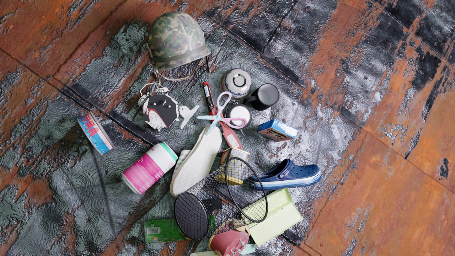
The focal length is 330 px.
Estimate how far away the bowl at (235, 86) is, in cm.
113.2
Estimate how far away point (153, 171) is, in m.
0.97
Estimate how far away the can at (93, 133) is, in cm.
97.3
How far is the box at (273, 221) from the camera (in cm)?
109.8
